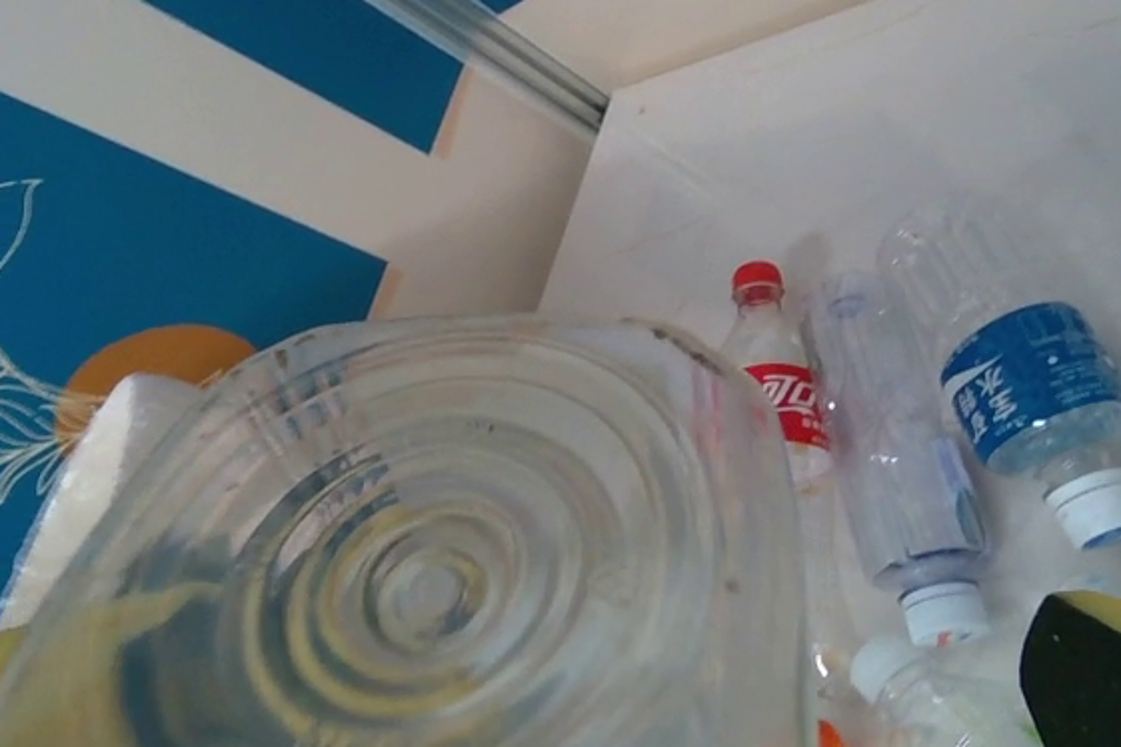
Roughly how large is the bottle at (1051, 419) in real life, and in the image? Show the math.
Physical size ≈ 16.0 cm
Edge pixels: (935, 203), (1116, 541)
Size in pixels = √((1116 - 935)² + (541 - 203)²) = 383 px
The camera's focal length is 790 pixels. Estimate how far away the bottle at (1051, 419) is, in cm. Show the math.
Distance from the camera = focal length × physical size / size in pixels = 790 × 16.0 / 383 = 33.0 cm
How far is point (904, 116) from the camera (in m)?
0.476
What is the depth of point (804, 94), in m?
0.554
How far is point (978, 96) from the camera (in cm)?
44.0
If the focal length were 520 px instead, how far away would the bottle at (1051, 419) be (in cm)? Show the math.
Distance from the camera = focal length × physical size / size in pixels = 520 × 16.0 / 383 = 21.7 cm
